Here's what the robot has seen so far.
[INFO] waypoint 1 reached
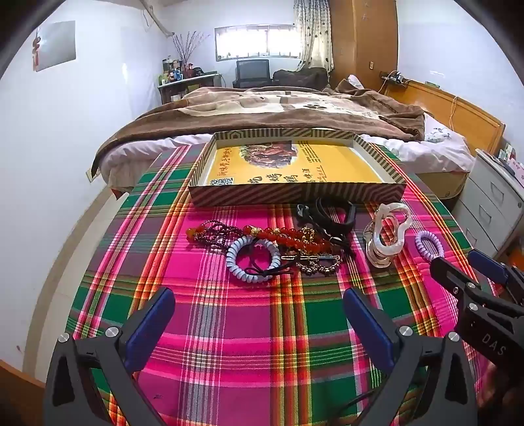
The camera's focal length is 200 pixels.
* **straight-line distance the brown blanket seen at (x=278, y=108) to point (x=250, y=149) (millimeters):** 665
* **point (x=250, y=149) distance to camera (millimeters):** 397
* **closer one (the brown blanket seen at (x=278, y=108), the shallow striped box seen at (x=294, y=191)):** shallow striped box
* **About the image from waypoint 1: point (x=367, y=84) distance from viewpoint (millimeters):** 1464
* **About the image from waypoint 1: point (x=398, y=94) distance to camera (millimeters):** 1284
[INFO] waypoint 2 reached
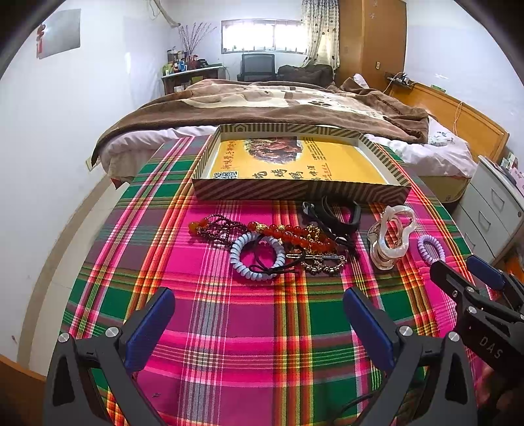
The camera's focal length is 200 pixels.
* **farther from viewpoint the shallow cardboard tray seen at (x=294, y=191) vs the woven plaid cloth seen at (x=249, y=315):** shallow cardboard tray
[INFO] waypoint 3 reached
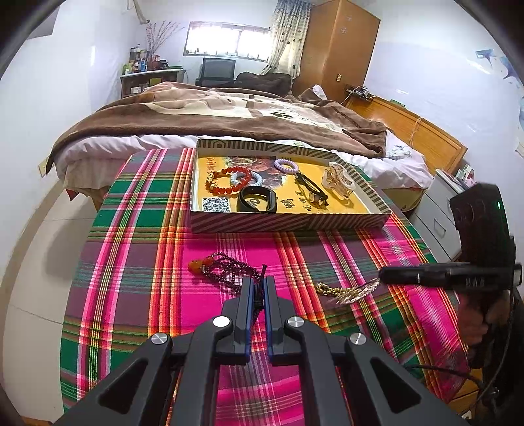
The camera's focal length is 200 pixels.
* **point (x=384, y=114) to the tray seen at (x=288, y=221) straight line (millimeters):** 1920
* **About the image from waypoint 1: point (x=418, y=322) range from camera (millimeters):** 137
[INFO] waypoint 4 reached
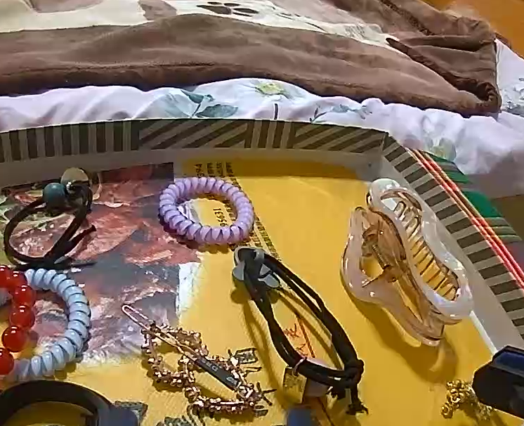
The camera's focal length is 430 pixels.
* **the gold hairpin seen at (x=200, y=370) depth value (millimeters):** 158
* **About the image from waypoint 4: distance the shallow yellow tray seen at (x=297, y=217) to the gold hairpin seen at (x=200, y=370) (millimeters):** 118
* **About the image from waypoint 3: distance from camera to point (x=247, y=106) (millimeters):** 1039
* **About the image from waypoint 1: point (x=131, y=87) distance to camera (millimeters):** 1285
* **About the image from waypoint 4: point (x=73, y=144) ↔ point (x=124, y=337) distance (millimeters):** 127
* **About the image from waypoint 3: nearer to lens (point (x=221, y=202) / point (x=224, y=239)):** point (x=224, y=239)
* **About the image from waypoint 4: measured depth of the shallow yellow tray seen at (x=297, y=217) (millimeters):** 251
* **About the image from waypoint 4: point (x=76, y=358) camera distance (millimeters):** 149
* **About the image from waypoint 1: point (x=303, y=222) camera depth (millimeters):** 243
